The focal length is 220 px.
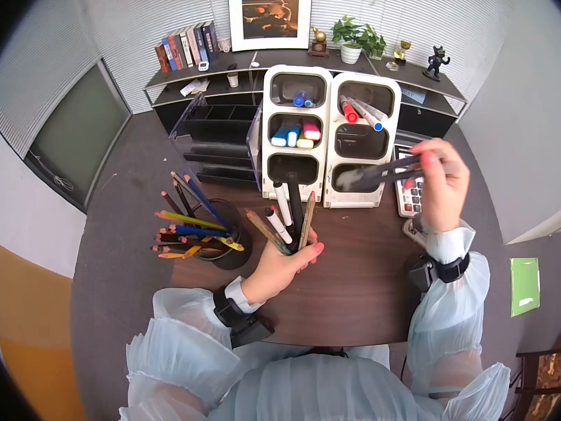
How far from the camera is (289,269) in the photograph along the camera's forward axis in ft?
0.91

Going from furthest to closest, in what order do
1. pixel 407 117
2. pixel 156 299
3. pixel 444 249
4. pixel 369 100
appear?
pixel 407 117 > pixel 369 100 > pixel 156 299 > pixel 444 249

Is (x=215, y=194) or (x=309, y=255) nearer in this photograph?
(x=309, y=255)

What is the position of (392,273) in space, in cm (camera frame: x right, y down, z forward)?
(19.6, 11.3, 33.2)

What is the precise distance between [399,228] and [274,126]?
0.32 metres

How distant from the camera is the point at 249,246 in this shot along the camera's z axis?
1.189 ft

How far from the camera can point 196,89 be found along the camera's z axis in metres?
1.13

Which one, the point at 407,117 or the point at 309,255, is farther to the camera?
the point at 407,117

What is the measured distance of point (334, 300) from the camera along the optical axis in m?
0.32

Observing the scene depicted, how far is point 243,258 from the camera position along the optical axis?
1.175ft

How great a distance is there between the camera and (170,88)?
1.21 m

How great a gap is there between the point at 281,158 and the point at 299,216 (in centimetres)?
16.2

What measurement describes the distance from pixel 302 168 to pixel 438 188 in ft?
0.86

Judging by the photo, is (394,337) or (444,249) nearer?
(444,249)

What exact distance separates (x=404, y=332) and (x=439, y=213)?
239 mm

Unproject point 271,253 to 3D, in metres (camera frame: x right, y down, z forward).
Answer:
(-0.013, 0.059, 0.290)

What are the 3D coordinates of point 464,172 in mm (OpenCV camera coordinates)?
(188, -39, 158)

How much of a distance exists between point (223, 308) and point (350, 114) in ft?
1.00

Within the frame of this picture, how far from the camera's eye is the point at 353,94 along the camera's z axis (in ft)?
1.12

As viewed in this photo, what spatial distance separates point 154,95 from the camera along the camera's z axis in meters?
1.21

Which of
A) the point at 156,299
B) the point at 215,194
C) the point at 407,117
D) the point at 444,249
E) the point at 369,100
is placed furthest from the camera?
the point at 407,117

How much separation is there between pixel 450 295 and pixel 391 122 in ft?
0.89

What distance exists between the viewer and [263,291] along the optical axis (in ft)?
0.90
